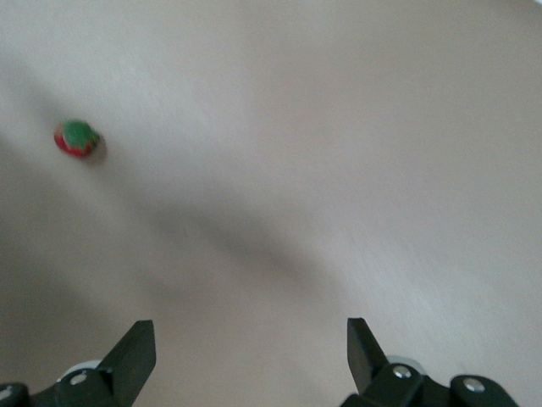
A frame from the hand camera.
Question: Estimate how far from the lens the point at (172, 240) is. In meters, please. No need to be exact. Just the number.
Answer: 0.28

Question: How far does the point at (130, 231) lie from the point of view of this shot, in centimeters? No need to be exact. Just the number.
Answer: 29

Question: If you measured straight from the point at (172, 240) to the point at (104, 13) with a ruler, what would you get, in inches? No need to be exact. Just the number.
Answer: 9

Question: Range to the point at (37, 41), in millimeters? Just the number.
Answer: 315

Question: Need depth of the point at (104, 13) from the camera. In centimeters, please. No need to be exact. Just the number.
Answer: 31

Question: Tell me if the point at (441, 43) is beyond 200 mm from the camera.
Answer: Yes.

